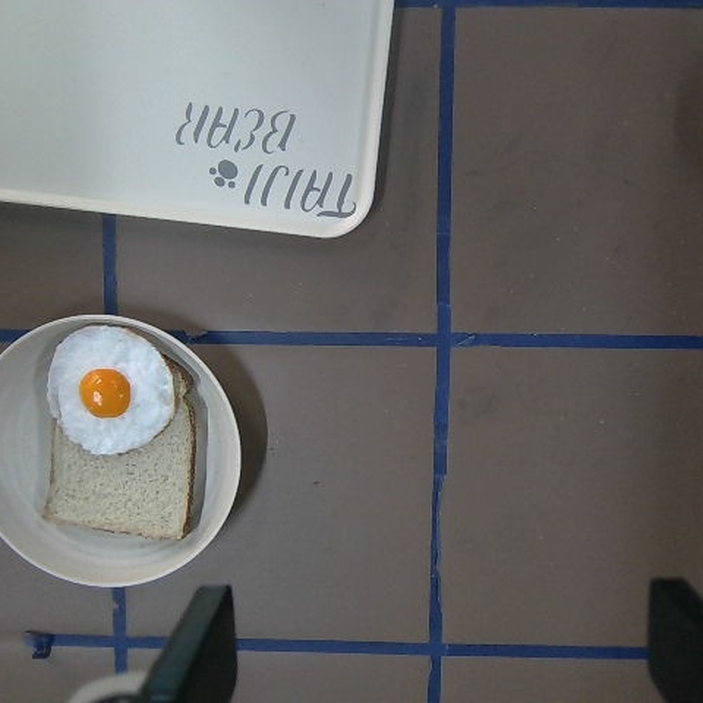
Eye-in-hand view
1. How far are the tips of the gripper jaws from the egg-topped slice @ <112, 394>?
about 37.8 cm
